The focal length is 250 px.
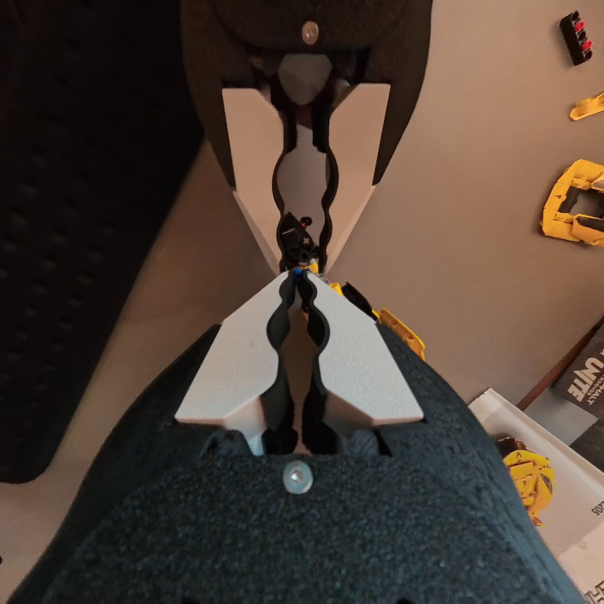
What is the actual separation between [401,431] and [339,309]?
2.02 inches

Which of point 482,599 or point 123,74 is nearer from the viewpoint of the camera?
point 482,599

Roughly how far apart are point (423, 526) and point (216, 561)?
0.113 feet

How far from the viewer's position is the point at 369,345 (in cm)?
8.6

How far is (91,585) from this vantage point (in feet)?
0.124

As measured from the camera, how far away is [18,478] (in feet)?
0.806

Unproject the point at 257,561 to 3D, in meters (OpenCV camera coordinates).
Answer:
(-0.007, 0.041, 0.040)

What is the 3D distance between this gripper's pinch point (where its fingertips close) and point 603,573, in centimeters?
36.9

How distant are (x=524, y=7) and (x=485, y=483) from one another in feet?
1.081

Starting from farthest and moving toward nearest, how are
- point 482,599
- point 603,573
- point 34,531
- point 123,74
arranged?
1. point 34,531
2. point 603,573
3. point 123,74
4. point 482,599

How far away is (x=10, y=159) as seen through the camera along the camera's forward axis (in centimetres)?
16.0

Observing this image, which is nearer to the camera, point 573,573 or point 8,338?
point 8,338

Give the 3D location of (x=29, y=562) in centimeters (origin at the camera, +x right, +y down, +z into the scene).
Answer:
(-33.4, 31.9, 31.0)

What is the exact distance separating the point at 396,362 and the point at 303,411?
0.819ft

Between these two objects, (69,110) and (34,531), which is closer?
(69,110)

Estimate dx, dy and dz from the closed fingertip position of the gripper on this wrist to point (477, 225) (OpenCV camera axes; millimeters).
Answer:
(177, -61, 102)

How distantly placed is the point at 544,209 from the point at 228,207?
0.309 meters

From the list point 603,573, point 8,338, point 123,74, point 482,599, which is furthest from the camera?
point 603,573

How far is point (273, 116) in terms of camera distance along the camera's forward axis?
10.9 cm

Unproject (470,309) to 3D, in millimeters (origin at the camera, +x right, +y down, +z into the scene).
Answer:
(193, 8, 290)

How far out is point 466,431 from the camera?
61mm

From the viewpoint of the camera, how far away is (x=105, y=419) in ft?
0.850

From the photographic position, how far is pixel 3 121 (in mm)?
153

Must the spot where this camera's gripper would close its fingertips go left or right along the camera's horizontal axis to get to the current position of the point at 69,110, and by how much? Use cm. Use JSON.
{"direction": "left", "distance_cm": 14.3}

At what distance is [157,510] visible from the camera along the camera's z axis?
0.148 feet

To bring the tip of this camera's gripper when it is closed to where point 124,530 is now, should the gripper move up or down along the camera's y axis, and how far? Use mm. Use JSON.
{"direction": "down", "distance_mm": 54}

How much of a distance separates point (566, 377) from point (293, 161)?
0.449m
